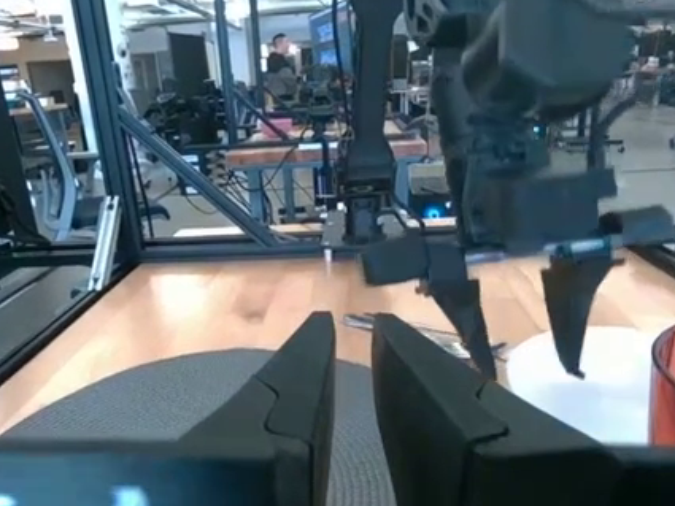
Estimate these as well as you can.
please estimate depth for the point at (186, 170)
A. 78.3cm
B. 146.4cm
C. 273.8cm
A
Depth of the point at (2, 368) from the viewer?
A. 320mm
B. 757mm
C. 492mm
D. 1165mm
C
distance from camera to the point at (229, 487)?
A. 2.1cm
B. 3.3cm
B
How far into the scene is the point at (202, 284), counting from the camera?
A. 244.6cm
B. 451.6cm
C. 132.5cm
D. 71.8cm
D
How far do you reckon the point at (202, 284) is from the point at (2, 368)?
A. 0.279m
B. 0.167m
A
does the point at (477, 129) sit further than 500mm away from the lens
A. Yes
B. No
B
